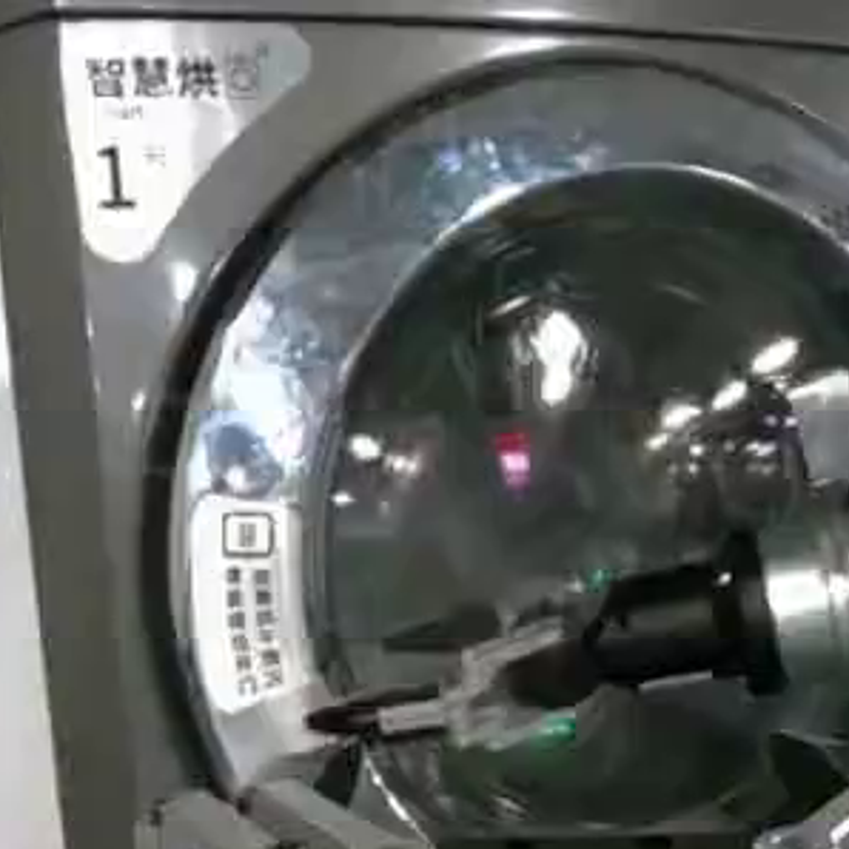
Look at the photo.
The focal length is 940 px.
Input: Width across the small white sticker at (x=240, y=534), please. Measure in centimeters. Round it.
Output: 5 centimeters.
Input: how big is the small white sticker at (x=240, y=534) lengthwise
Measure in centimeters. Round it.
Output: 10 centimeters.
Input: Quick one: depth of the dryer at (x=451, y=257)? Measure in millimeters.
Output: 514 millimeters.
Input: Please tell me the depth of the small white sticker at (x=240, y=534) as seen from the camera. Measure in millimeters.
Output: 462 millimeters.
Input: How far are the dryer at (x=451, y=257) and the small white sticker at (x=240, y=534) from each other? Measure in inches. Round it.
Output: 7 inches.
